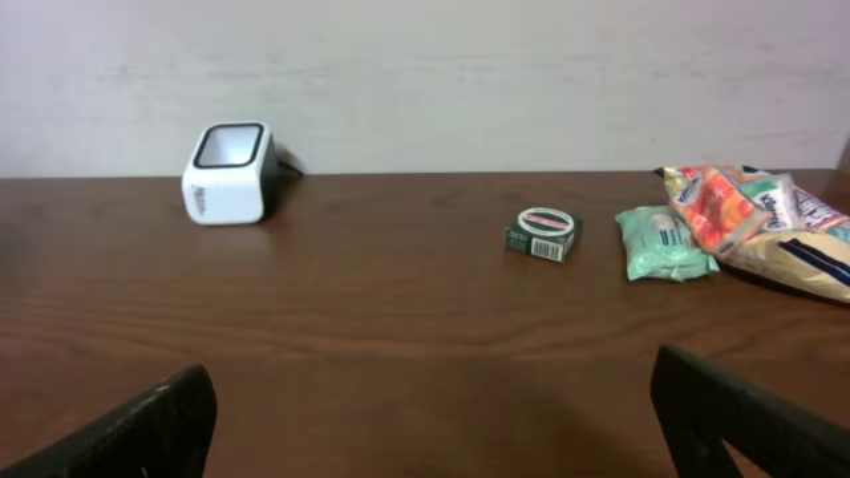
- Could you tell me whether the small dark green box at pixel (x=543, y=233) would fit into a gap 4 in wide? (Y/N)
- Y
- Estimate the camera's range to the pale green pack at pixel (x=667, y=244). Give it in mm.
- 387 mm
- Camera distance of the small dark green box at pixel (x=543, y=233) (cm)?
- 42.8 cm
